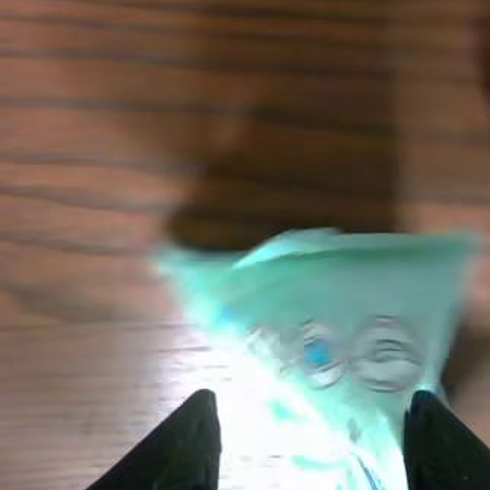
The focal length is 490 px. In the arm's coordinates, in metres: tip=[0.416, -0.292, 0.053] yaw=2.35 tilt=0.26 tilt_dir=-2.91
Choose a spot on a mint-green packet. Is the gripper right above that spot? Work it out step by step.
Mint-green packet: pixel (334, 319)
Going straight down, the gripper lands at: (281, 325)
Gap right in the picture ≈ 0.015 m
Gap up in the picture ≈ 0.002 m
Picture right, in the arm's axes = (cos(yaw), sin(yaw)) = (cos(2.35), sin(2.35)) = (-0.703, 0.711)
Picture up, in the arm's axes = (-sin(yaw), cos(yaw)) = (-0.711, -0.703)
Move = gap right * picture right + gap up * picture up = 0.015 * (-0.703, 0.711) + 0.002 * (-0.711, -0.703) = (-0.012, 0.009) m
Goal = tip + move = (0.416, -0.292) + (-0.012, 0.009) = (0.404, -0.283) m
Distance to move = sqrt((-0.012)^2 + 0.009^2) = 0.015 m
Lined up (within 0.02 m)? 0.015 < 0.02, so yes
